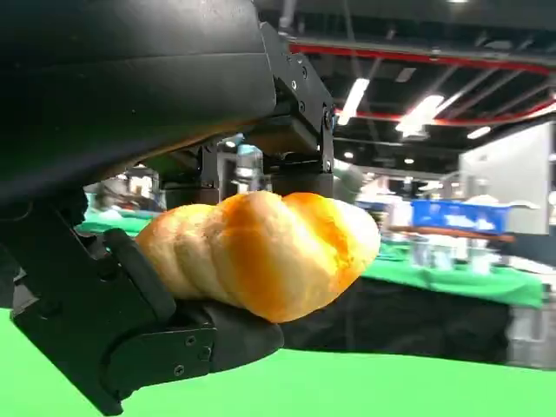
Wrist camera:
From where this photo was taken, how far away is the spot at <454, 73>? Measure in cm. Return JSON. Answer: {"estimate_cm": 381.6}
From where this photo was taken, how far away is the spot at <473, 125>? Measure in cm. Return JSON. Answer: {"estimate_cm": 490.6}
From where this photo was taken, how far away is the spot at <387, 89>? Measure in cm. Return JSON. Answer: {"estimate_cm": 444.8}
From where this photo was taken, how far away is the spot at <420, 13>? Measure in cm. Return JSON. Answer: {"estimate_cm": 281.3}
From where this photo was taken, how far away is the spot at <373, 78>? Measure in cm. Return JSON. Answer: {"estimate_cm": 420.1}
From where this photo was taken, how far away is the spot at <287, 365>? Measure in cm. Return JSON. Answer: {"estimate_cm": 40.5}
